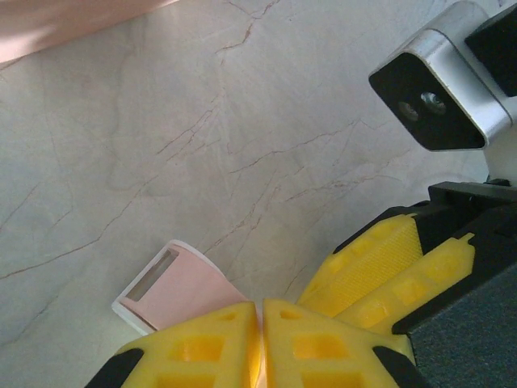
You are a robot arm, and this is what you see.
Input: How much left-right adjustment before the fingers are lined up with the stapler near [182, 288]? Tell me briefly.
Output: Should be 2.1 centimetres to the left.
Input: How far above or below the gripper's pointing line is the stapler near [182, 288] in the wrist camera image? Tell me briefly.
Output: Move 1.0 centimetres up.
